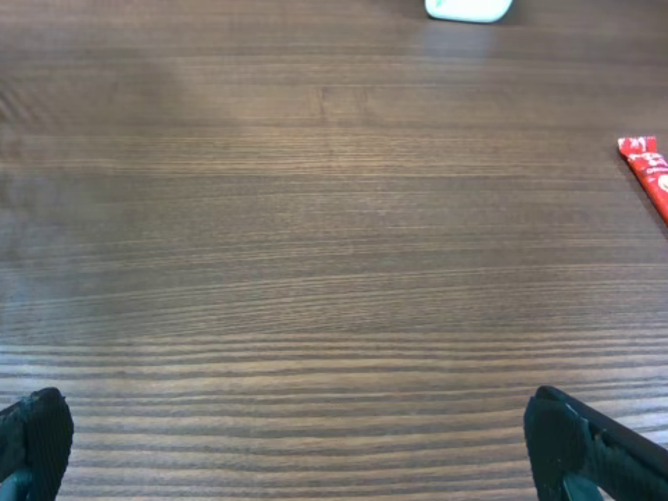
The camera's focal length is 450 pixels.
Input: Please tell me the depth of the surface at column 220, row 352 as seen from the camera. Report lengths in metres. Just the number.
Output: 0.236
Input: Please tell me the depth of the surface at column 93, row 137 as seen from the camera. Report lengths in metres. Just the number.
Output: 0.310
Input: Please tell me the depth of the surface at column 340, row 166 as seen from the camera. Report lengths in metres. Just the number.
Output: 0.328
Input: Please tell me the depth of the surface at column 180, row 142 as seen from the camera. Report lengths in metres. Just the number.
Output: 0.318
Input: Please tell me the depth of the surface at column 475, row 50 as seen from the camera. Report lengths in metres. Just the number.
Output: 0.445
